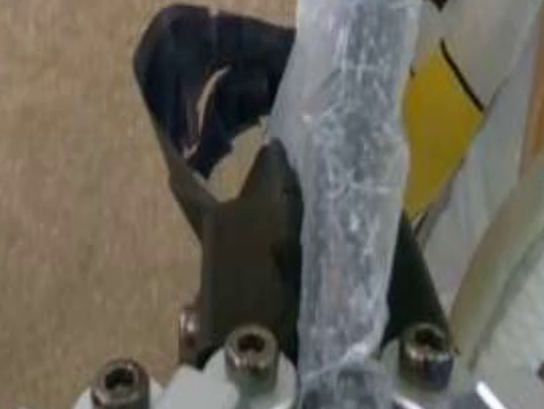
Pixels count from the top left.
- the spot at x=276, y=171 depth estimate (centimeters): 13.1
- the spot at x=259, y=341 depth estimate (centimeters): 10.1
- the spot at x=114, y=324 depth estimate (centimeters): 43.8
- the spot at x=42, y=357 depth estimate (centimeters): 42.5
